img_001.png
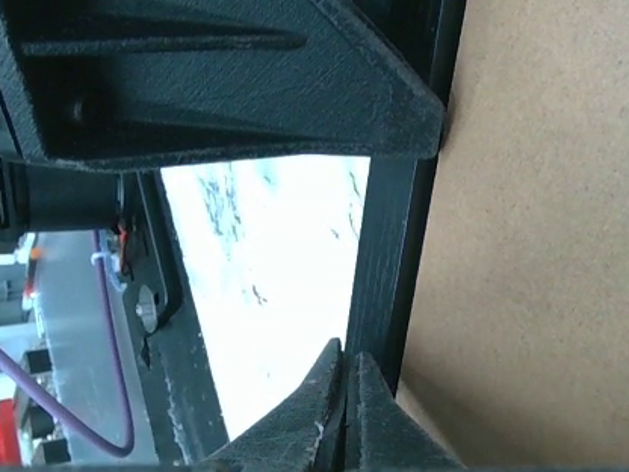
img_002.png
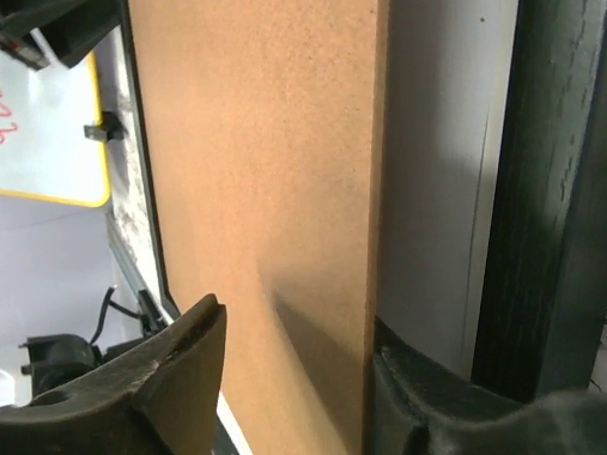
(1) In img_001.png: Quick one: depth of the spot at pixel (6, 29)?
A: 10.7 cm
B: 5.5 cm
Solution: A
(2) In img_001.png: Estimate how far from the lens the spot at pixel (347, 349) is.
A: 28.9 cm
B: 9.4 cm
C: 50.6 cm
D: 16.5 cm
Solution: D
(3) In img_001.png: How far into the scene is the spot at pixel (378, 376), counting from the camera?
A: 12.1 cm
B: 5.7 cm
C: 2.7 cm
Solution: A
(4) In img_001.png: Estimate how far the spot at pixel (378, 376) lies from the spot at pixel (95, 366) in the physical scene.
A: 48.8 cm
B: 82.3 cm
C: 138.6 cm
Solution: A
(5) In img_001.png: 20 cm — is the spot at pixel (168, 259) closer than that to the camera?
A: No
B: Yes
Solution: A
